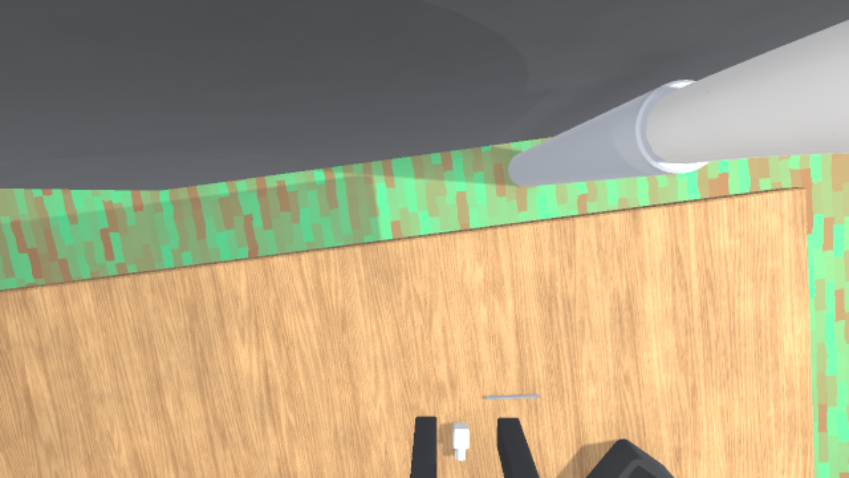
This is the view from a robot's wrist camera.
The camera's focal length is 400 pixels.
the surface at <621, 0> forward offset from fingertips along the tool axis = 15 cm
forward distance from the jaw tips along the tool axis to the plug @ <460, 440> = 28 cm
lateral correction for the driver bit @ <504, 397> = right
the surface at <621, 0> horizontal offset from tool tip = 11 cm right
